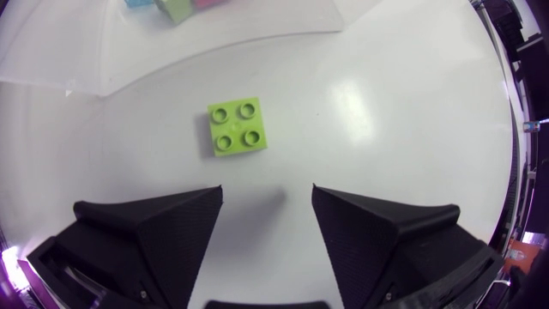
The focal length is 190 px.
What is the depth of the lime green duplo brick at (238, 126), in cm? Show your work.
True size: about 3.0 cm
Opposite edges: (211, 131), (262, 122)
Size in the image = sqrt((262 - 211)^2 + (131 - 122)^2) = 52 px
Distance = focal length * true size / size in the image = 190 * 3.0 / 52 = 11.0 cm
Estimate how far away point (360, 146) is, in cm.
13.9
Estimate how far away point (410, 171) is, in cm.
14.4
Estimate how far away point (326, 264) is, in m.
0.13
